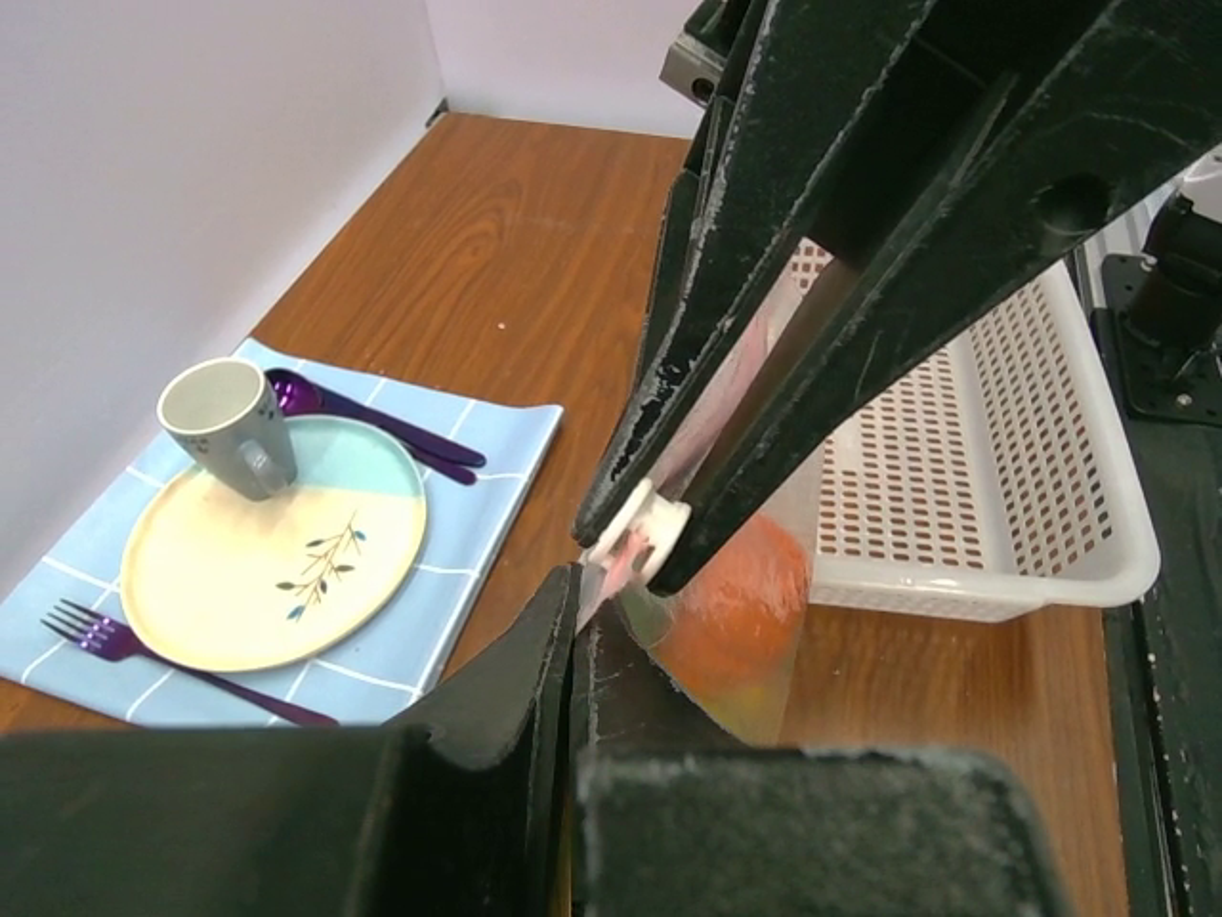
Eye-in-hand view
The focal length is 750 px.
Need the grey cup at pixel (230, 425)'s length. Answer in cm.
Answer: 10.1 centimeters.
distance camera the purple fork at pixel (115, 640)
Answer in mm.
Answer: 478 millimeters.
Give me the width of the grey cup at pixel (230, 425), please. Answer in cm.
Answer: 6.8 centimeters.
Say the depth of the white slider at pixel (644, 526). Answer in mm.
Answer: 123 millimeters.
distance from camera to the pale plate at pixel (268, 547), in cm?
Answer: 51.4 centimeters.
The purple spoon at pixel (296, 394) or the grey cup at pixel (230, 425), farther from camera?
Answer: The purple spoon.
